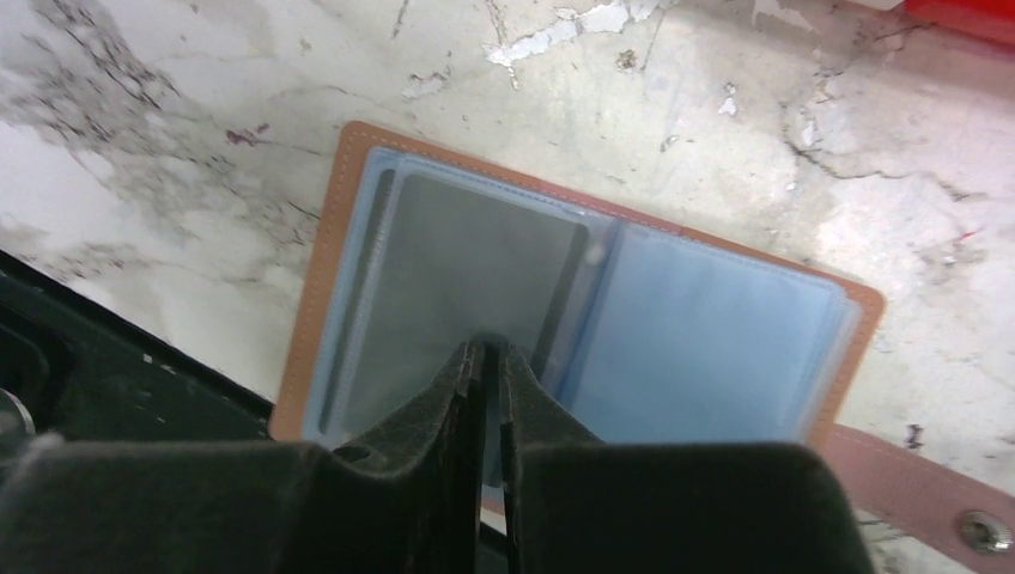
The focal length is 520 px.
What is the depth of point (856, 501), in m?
0.156
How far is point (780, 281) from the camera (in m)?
0.146
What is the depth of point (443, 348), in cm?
16.2
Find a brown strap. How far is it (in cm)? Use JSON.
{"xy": [918, 495], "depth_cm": 15.3}
